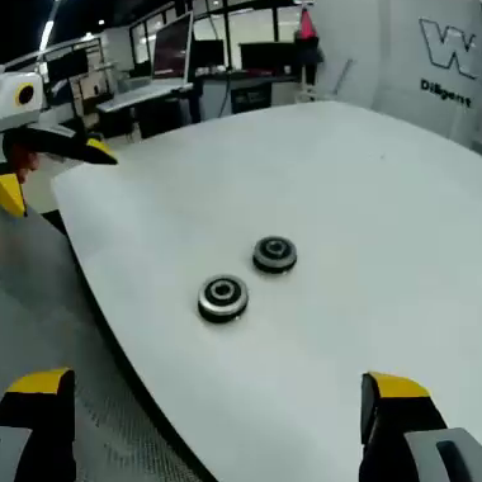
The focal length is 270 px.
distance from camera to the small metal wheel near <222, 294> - 22 cm
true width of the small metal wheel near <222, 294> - 4 cm
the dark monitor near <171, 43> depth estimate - 69 cm
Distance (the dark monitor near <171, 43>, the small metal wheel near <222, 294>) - 85 cm
